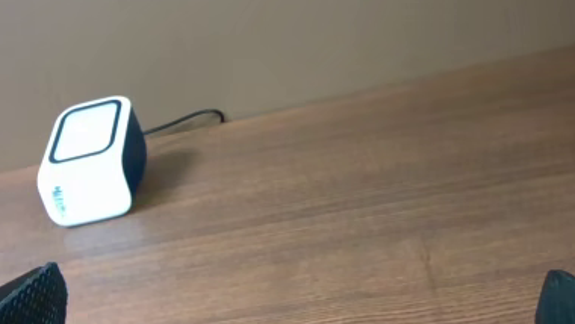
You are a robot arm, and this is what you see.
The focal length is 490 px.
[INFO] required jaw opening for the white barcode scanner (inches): 4
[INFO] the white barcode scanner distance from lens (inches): 19
